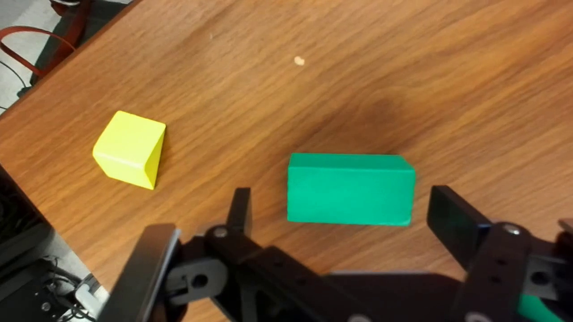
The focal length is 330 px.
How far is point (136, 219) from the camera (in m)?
0.209
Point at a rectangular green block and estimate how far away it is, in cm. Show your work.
Position in the image: (351, 189)
Edge pixels: (287, 186), (413, 191)
Span in pixels = sqrt((413 - 287)^2 + (191 - 186)^2) = 126 px
True span ≈ 6.0 cm
Depth = focal length * true span / span in pixels = 330 * 6.0 / 126 = 15.7 cm
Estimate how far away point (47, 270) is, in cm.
112.8
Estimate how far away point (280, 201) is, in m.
0.199
